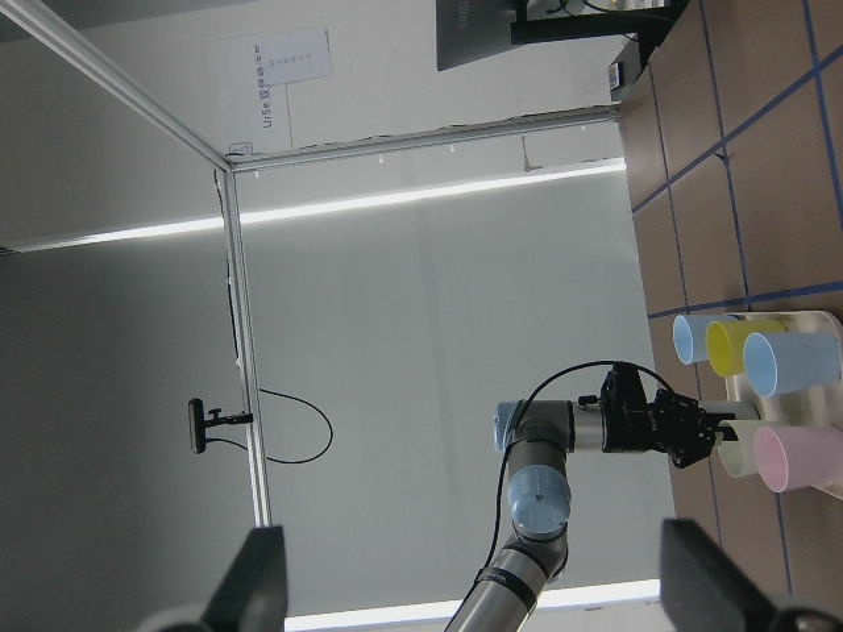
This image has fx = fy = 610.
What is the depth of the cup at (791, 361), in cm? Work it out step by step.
True size ≈ 6.6 cm
Edges: (791, 333), (793, 391)
Size in the image = √((793 − 791)² + (391 − 333)²) = 58 px
Depth = focal length × true size / size in the image = 610 × 6.6 / 58 = 69.4 cm
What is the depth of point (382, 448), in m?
2.237
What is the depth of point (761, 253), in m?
0.838
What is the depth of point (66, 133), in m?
2.489
